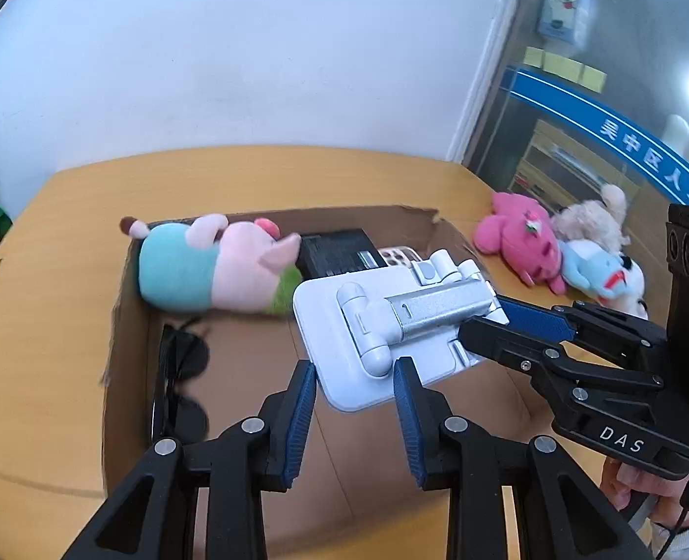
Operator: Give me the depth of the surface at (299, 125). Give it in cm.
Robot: 75.3 cm
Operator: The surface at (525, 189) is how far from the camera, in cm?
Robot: 85.3 cm
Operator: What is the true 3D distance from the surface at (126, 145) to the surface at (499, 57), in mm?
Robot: 1180 mm
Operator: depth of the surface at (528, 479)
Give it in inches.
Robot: 2.1 in
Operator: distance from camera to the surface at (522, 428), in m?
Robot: 0.291 m
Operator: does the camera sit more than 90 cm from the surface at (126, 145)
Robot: No
